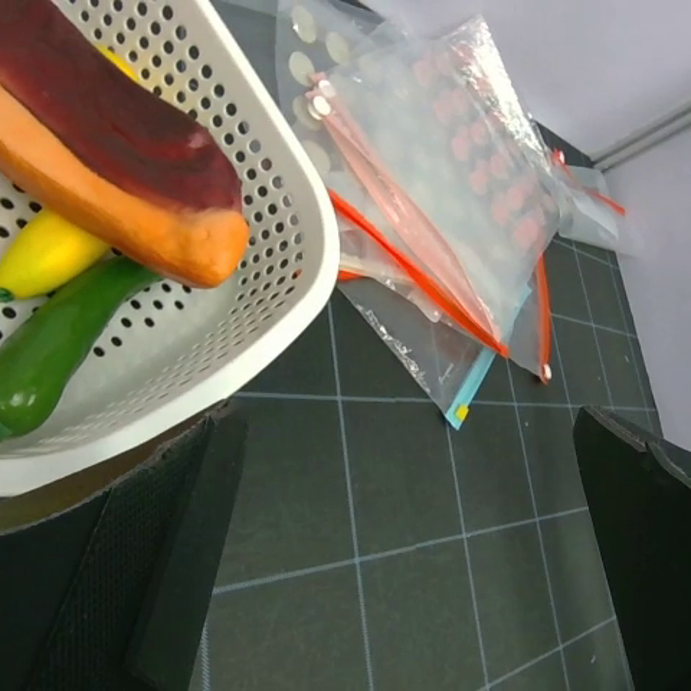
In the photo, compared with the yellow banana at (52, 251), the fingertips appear lower.
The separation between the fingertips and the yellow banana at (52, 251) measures 207 mm.
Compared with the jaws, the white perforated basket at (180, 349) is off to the left.
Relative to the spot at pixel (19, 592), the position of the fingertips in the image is higher.
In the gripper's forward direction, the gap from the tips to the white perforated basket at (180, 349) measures 117 mm.
